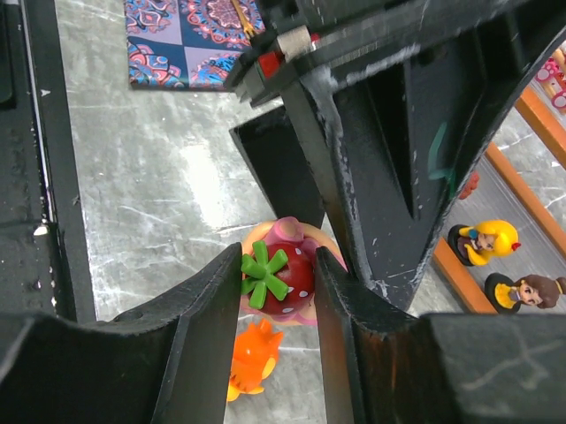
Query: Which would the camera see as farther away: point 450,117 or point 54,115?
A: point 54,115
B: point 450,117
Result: A
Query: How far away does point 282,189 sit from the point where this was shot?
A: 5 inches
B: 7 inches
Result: B
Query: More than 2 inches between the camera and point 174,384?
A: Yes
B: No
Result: A
